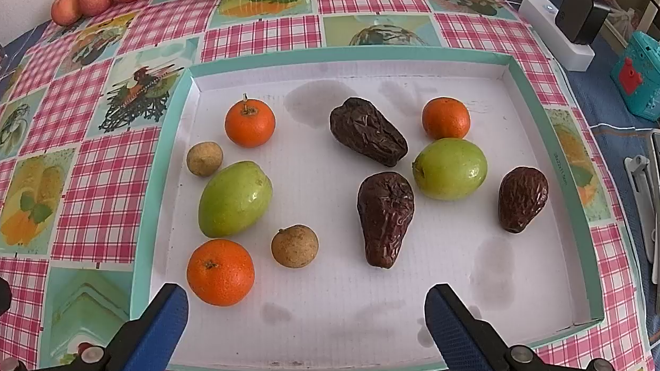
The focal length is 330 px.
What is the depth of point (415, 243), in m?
0.195
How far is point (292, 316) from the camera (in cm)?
18.4
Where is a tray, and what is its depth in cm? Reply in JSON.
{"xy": [535, 118], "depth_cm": 20.9}
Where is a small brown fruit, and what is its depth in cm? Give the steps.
Position in the image: (294, 245)
Opposite edges: (272, 253), (318, 241)
Size in the image = √((318 - 272)² + (253 - 241)²) = 48 px
Actual size ≈ 2.7 cm
Depth = focal length × actual size / size in the image = 330 × 2.7 / 48 = 18.6 cm
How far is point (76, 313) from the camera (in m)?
0.194
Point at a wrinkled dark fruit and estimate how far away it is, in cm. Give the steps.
Position in the image: (385, 216)
Opposite edges: (380, 172), (395, 261)
Size in the image = √((395 - 380)² + (261 - 172)²) = 90 px
Actual size ≈ 5.1 cm
Depth = focal length × actual size / size in the image = 330 × 5.1 / 90 = 18.7 cm
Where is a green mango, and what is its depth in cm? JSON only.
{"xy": [234, 198], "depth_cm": 18.5}
